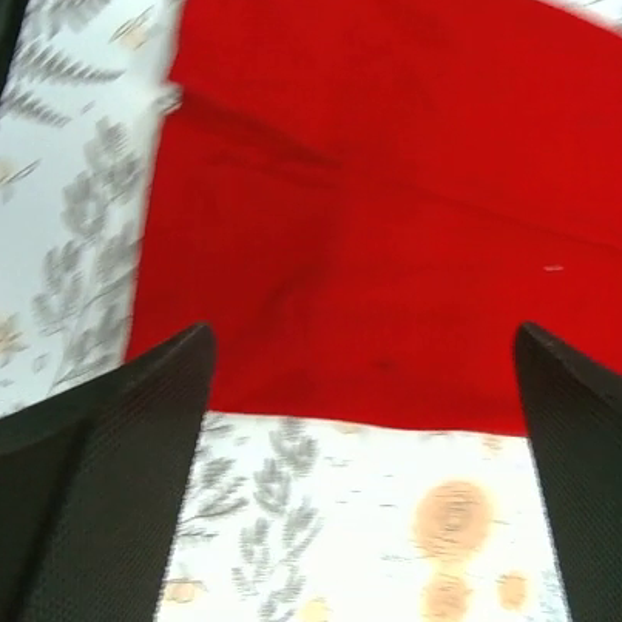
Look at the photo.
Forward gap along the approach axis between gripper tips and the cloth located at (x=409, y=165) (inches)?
That'd be 4.9 in.
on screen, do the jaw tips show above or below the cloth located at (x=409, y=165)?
The jaw tips appear below the cloth located at (x=409, y=165) in the image.
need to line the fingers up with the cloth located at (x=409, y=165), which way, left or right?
Right!
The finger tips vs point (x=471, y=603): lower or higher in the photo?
The finger tips are higher in the photo.
